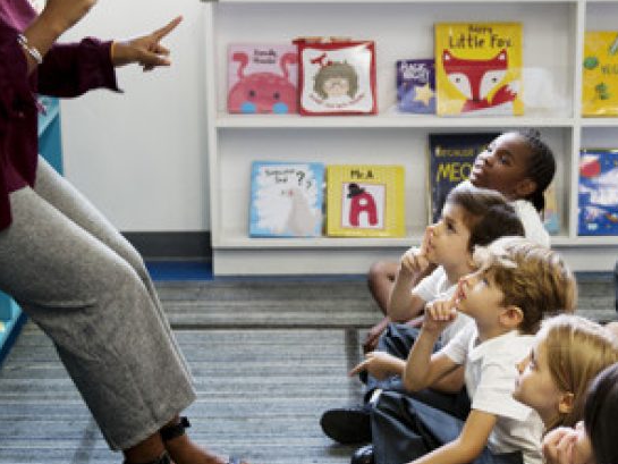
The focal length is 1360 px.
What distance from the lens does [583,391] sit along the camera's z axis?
2.14 meters

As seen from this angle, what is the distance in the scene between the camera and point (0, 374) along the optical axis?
11.3ft

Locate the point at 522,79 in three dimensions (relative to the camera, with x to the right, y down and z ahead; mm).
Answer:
(649, -463, 4105)

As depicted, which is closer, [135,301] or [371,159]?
[135,301]

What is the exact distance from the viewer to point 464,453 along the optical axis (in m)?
2.41

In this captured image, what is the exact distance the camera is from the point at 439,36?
161 inches

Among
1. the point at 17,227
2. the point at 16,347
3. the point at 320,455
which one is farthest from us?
the point at 16,347

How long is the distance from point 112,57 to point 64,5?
16.3 inches

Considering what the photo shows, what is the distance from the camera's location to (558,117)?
157 inches

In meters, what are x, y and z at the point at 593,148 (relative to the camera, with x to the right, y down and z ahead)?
(0.88, -0.26, 4.17)

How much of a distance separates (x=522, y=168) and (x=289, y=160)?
45.4 inches

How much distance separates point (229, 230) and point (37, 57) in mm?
1827

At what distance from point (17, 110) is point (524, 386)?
101 centimetres

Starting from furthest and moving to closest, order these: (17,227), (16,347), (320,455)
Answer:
(16,347), (320,455), (17,227)

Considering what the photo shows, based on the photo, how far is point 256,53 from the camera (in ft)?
13.5

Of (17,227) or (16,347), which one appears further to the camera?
(16,347)

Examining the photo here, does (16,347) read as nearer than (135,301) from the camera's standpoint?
No

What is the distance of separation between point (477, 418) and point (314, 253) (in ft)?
5.84

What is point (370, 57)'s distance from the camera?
4095 mm

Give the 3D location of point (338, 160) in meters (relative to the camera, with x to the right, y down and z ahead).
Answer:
(0.09, -0.22, 4.23)

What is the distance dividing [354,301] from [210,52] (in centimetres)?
83

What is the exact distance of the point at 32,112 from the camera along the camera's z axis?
262cm

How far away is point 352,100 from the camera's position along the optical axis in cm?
406
